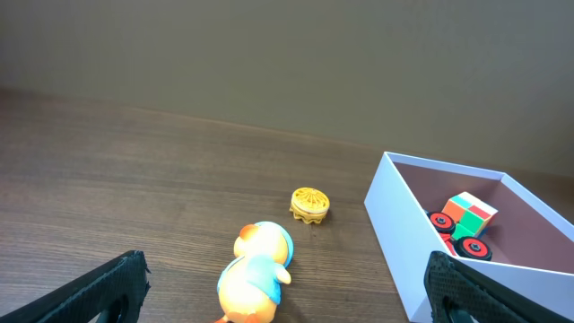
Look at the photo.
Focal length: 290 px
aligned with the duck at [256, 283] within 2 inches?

Nope.

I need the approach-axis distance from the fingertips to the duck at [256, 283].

Approximately 3.7 inches.

